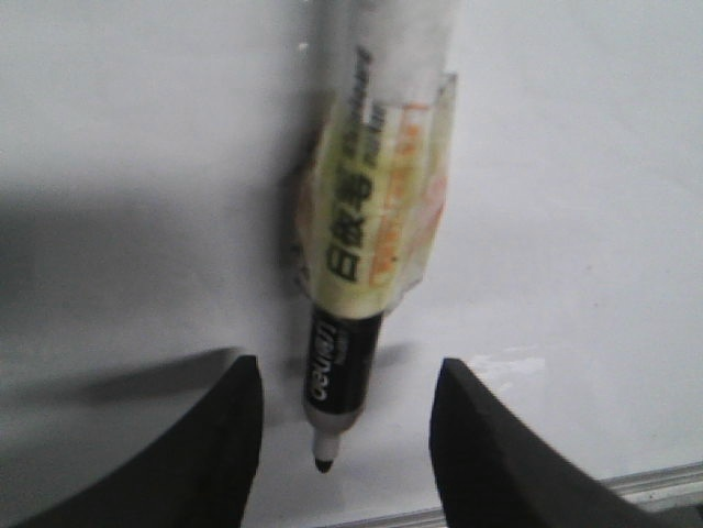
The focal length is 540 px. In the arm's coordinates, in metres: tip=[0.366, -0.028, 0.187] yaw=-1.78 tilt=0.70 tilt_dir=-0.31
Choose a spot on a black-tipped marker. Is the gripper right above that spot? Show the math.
Black-tipped marker: at (342, 373)
Spot straight below the gripper: (350, 396)
Gap right in the picture ≈ -0.003 m
Gap up in the picture ≈ 0.003 m
Picture right, in the arm's axes = (cos(yaw), sin(yaw)) = (cos(-1.78), sin(-1.78)) = (-0.208, -0.978)
Picture up, in the arm's axes = (-sin(yaw), cos(yaw)) = (0.978, -0.208)
Move = gap right · picture right + gap up · picture up = -0.003 · (-0.208, -0.978) + 0.003 · (0.978, -0.208) = (0.004, 0.002) m
Target = tip + move = (0.366, -0.028) + (0.004, 0.002) = (0.370, -0.026) m
Length of the move = √(0.004² + 0.002²) = 0.004 m
Lined up (within 0.02 m)? 0.004 < 0.02, so yes
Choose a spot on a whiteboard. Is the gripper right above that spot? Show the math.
Whiteboard: at (571, 197)
Spot straight below the gripper: (350, 396)
Gap right in the picture ≈ 0.046 m
Gap up in the picture ≈ 0.043 m
Picture right, in the arm's axes = (cos(yaw), sin(yaw)) = (cos(-1.78), sin(-1.78)) = (-0.208, -0.978)
Picture up, in the arm's axes = (-sin(yaw), cos(yaw)) = (0.978, -0.208)
Move = gap right · picture right + gap up · picture up = 0.046 · (-0.208, -0.978) + 0.043 · (0.978, -0.208) = (0.032, -0.054) m
Target = tip + move = (0.366, -0.028) + (0.032, -0.054) = (0.398, -0.082) m
Length of the move = √(0.032² + (-0.054)²) = 0.063 m
Lined up (within 0.02 m)? 0.063 ≥ 0.02, so no
